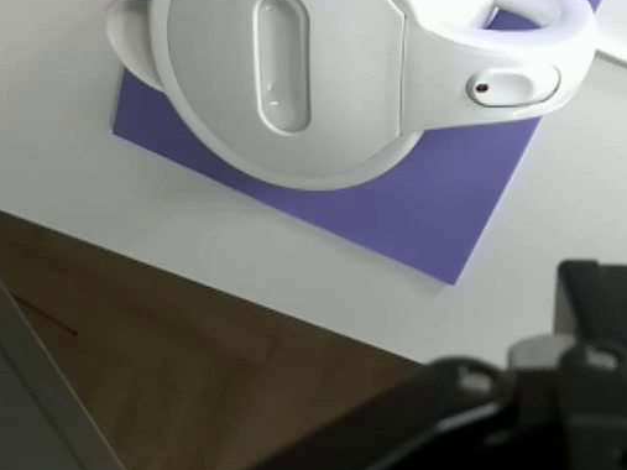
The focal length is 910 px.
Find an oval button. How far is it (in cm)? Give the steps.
Location: (512, 85)
Edges: (468, 89), (557, 85)
Size in the image = √((557 − 468)² + (89 − 85)²) = 89 px
Actual size ≈ 3.6 cm
Distance = focal length × actual size / size in the image = 910 × 3.6 / 89 = 36.8 cm
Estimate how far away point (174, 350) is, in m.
1.845
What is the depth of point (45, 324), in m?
1.876
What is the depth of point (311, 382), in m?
1.824
